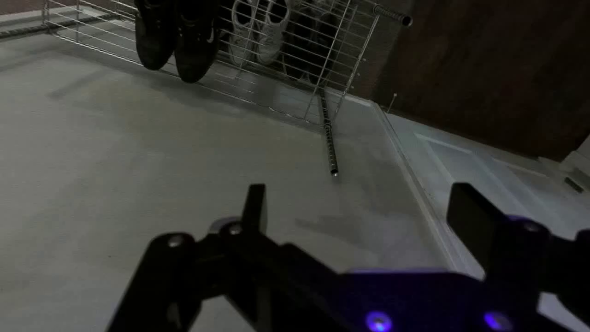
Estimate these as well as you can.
Q1. Is the spot at pixel (530, 108) less than 0.7 metres from the camera?
A1. No.

Q2. Determine whether the spot at pixel (28, 66) is positioned at a distance of less than 1.7 metres from the camera.
A2. Yes.

Q3. Along the optical axis, what's the offset from the spot at pixel (334, 229) to the spot at pixel (452, 180), in metres? Round it.
A3. Depth difference is 0.5 metres.

Q4. What distance separates the spot at pixel (374, 38) from the camera, in metres? Round it.
A4. It's 1.5 metres away.

Q5. How far from the camera would you say the spot at pixel (558, 116) is, in metres? Round it.
A5. The camera is 1.7 metres from the spot at pixel (558, 116).

Q6. Distance, the spot at pixel (397, 128) to the spot at pixel (28, 66), in metres? Round it.
A6. Around 1.3 metres, point to point.

Q7. Tell me how far it is between the spot at pixel (334, 229) and the spot at pixel (530, 108). (Unit: metres) Round it.
A7. The distance is about 1.5 metres.

Q8. From the spot at pixel (452, 180), how far is the spot at pixel (558, 116), in metres? Round it.
A8. roughly 0.9 metres

